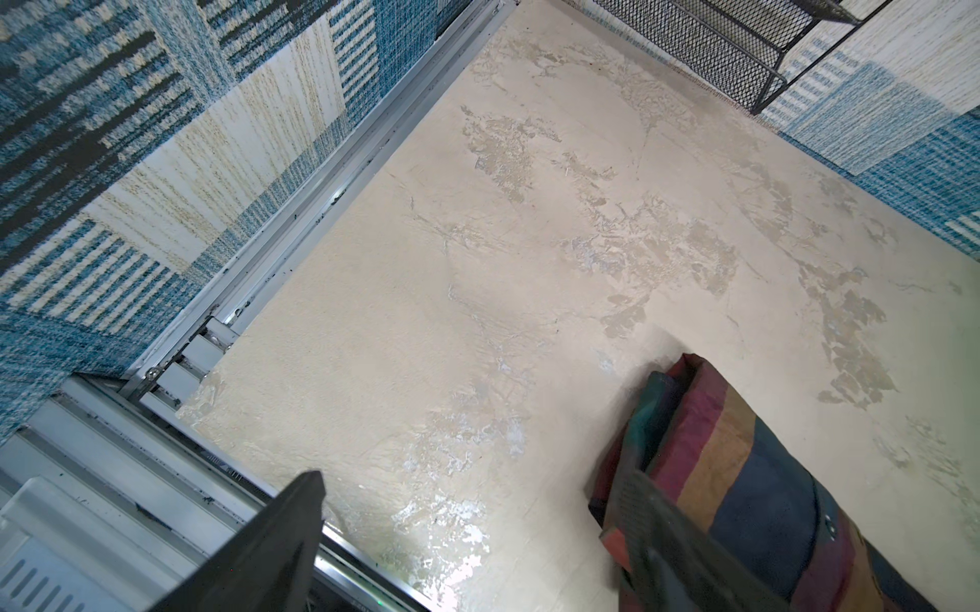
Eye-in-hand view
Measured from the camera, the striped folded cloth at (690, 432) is 29.9 centimetres away.
